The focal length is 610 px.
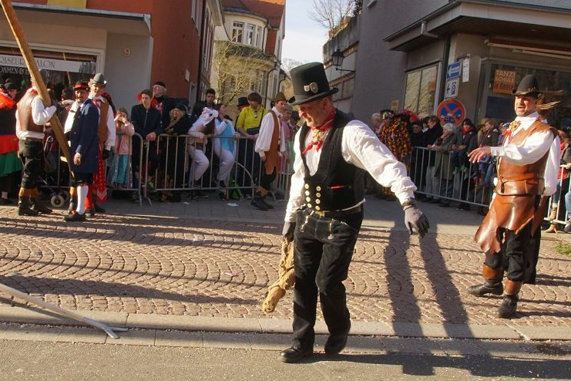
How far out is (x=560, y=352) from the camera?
4.84 metres

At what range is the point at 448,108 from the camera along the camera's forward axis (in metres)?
13.0

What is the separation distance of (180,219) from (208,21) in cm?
2239

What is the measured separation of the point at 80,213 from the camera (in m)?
7.96

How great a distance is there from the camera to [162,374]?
12.7 ft

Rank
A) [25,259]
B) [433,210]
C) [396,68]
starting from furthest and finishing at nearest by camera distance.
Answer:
[396,68], [433,210], [25,259]

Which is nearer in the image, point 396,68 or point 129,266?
point 129,266

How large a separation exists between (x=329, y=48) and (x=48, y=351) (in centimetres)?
2883

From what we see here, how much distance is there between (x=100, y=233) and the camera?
24.4 feet

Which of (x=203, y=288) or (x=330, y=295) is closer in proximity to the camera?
(x=330, y=295)

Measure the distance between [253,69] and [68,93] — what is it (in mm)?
32212

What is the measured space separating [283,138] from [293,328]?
6440 mm

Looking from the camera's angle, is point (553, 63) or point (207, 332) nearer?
point (207, 332)

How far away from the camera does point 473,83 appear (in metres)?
13.8

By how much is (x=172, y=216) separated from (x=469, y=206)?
19.9 feet

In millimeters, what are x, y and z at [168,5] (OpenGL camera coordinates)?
(-2826, 4447, -14717)

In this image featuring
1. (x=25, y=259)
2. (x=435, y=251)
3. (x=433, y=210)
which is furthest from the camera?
(x=433, y=210)

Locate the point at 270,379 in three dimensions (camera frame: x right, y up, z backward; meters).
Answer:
(-0.10, -1.21, -3.93)

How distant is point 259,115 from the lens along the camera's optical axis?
37.7 ft

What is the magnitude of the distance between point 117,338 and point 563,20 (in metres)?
10.7

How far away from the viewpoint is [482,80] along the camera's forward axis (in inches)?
537

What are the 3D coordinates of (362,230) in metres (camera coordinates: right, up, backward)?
(1.13, -0.59, -9.07)

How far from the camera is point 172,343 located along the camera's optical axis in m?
4.41
